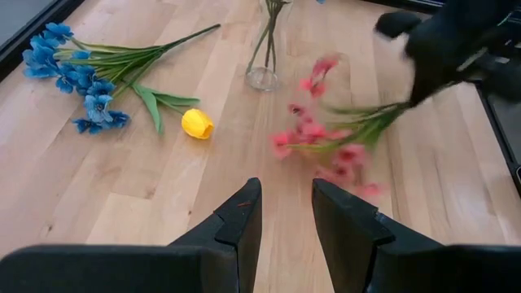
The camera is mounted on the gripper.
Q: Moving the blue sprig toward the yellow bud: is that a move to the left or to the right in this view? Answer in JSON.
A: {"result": "right"}
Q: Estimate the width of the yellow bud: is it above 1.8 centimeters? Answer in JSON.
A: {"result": true}
